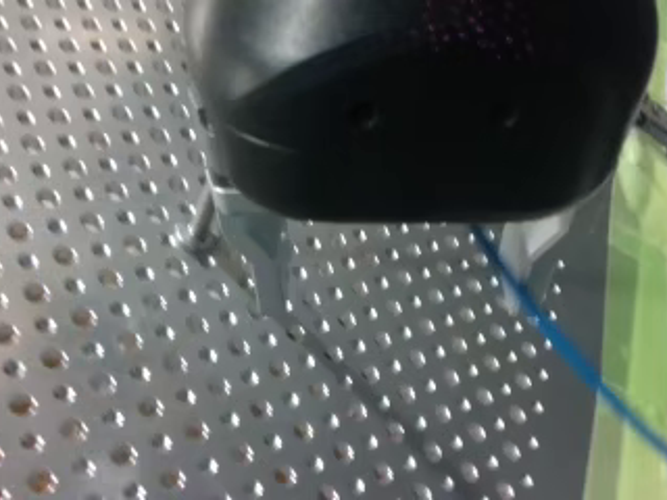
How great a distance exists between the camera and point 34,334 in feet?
0.810

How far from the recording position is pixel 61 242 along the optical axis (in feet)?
0.882

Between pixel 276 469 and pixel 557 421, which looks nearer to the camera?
pixel 276 469

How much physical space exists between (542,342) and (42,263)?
0.252 metres

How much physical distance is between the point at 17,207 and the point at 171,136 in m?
0.081

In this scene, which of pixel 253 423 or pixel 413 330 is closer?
pixel 253 423

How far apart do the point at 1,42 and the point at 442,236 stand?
24.1 centimetres

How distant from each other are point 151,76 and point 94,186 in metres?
0.075

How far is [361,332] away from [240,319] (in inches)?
2.34

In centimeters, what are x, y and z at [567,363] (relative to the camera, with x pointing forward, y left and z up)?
(34.5, -13.0, -6.3)

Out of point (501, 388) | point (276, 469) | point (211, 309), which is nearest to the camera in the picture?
point (276, 469)

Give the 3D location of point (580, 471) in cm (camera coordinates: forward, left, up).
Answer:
(31.2, -12.4, -11.1)

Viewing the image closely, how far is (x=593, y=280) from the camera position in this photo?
0.387 meters

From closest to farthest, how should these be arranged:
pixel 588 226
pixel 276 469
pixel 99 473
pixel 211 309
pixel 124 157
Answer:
1. pixel 99 473
2. pixel 276 469
3. pixel 211 309
4. pixel 124 157
5. pixel 588 226

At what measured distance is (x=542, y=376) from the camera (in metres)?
0.337

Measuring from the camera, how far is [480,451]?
296 millimetres

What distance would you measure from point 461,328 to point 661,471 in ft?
0.439

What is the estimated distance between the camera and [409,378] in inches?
11.88

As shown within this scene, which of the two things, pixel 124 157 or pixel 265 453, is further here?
pixel 124 157

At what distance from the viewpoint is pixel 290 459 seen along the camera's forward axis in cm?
26.1

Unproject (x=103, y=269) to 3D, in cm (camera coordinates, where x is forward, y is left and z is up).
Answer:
(27.1, 9.7, -0.8)

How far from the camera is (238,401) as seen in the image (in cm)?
26.4

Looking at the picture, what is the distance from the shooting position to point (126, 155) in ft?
0.992
